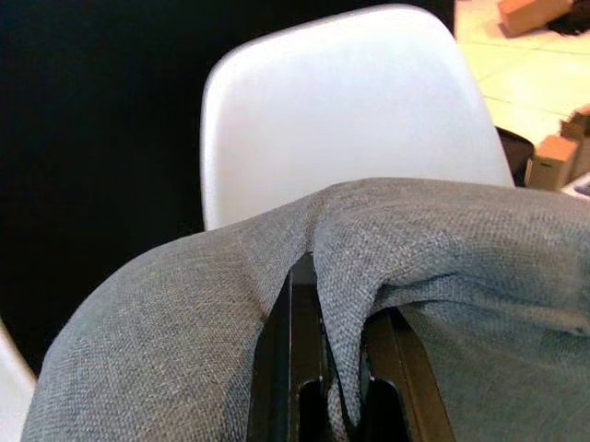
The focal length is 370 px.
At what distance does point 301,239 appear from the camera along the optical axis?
12.0 cm

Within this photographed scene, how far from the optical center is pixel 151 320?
3.95 inches

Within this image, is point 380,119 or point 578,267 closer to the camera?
point 578,267

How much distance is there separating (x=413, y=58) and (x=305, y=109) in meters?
0.115

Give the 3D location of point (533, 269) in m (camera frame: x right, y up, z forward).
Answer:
(0.051, -0.011, 0.079)

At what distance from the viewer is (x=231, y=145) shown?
37.7cm

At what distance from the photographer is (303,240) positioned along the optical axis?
11.9 cm

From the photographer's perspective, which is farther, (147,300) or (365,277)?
(147,300)

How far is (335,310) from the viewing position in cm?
7.4

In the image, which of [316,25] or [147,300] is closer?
[147,300]

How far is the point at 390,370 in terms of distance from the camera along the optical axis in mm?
66

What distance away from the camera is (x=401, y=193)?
0.104 m

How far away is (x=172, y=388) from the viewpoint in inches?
3.27

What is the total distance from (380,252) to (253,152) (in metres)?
0.319

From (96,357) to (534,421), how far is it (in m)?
0.119

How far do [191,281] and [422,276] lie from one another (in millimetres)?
70

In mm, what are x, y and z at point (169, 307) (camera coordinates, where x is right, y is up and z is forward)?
(-35, -25, 105)

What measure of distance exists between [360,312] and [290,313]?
0.014 meters

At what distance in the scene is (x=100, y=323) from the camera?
105 mm

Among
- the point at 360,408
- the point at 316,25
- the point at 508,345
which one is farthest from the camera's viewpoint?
the point at 316,25

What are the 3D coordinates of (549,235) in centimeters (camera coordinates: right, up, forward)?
(5.7, -0.4, 8.3)

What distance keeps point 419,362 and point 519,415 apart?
6.0cm

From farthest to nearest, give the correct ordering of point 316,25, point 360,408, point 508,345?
point 316,25 → point 508,345 → point 360,408
